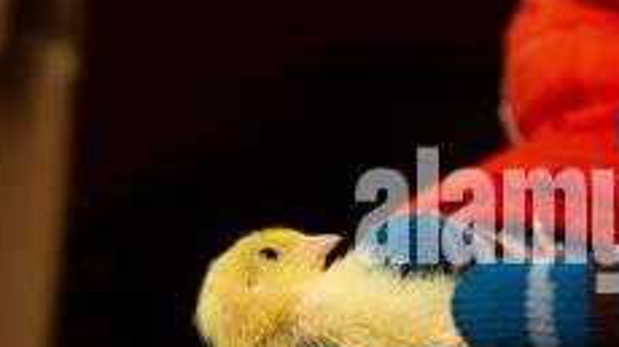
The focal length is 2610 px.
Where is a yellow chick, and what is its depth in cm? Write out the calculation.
Pixel: (318, 307)
Edge pixels: (200, 297), (453, 321)
Apparent span = √((453 - 200)² + (321 - 297)²) = 254 px
Physical span ≈ 6.8 cm
Depth = focal length × physical span / apparent span = 2610 × 6.8 / 254 = 69.9 cm
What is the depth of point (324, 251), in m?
0.716
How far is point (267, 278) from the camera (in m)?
0.708
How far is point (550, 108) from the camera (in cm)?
90.8
